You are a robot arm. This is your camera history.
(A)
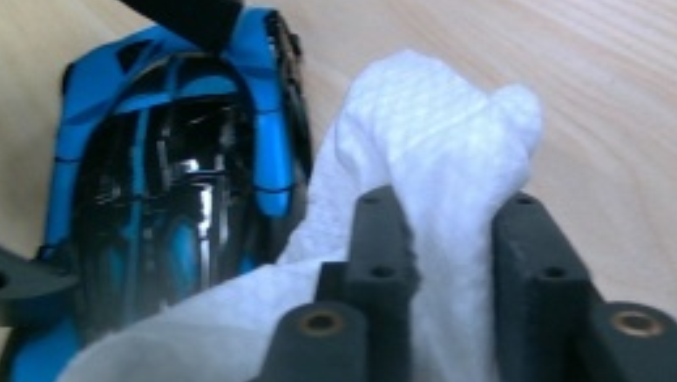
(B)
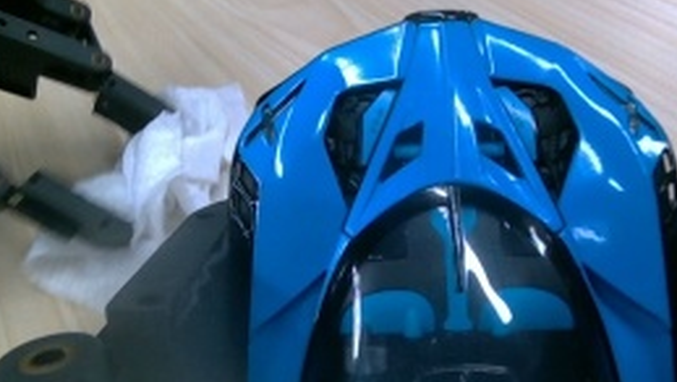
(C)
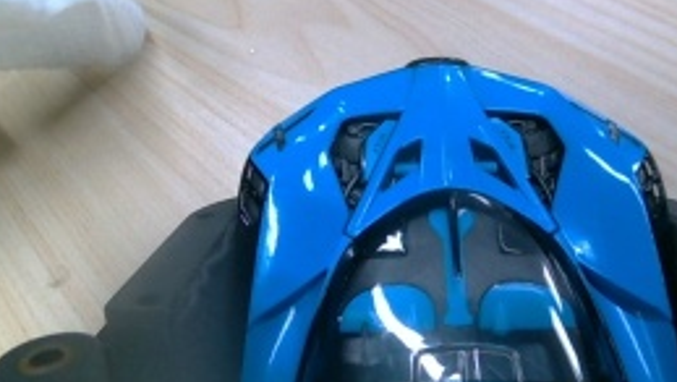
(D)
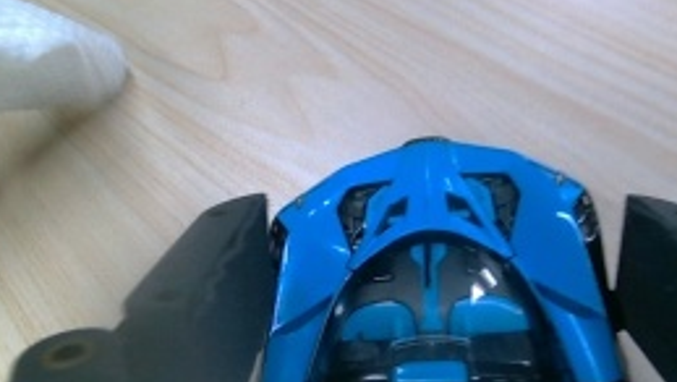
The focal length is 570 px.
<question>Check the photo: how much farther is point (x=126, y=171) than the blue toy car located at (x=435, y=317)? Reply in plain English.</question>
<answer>I'd say 9.1cm.</answer>
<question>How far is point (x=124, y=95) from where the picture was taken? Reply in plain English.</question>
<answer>It's roughly 19.5cm from the lens.</answer>
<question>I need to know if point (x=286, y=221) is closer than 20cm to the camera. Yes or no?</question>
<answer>yes</answer>
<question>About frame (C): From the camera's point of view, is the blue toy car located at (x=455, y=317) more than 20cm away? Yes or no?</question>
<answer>no</answer>
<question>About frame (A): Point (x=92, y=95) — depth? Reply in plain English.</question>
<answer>Depth: 16.2cm.</answer>
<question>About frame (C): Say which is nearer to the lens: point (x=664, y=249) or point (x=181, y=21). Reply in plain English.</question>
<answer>It looks like point (x=664, y=249) is nearer.</answer>
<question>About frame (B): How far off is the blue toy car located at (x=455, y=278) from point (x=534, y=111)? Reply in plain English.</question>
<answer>Just about 2.7cm.</answer>
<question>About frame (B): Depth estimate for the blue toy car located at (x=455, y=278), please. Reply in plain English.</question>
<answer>I'd estimate 6.8cm.</answer>
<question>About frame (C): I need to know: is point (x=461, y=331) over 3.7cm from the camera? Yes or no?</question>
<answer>yes</answer>
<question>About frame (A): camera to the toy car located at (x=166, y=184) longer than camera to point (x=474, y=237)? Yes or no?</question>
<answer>yes</answer>
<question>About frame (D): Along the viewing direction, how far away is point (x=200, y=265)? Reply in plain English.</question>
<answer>7.7cm.</answer>
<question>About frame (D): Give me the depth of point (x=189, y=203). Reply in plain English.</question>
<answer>Around 16.1cm.</answer>
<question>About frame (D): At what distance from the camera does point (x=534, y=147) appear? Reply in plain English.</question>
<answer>Looks like 14.4cm.</answer>
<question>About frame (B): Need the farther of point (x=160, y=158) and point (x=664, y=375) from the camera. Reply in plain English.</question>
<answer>Point (x=160, y=158), I'd say.</answer>
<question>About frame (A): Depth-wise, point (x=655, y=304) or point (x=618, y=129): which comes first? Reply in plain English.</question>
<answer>It looks like point (x=655, y=304) is nearer.</answer>
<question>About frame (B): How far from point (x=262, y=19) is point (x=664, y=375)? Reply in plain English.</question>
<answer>Somewhere around 29.5cm.</answer>
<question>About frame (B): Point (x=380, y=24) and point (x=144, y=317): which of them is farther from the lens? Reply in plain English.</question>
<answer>That would be point (x=380, y=24).</answer>
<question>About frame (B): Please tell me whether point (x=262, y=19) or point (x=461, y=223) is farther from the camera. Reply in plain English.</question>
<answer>Point (x=262, y=19) is the farther one.</answer>
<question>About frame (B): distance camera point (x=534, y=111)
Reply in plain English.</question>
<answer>Approximately 7.7cm.</answer>
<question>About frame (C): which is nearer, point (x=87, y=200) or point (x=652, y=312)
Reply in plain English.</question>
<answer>Point (x=652, y=312) sits closer.</answer>
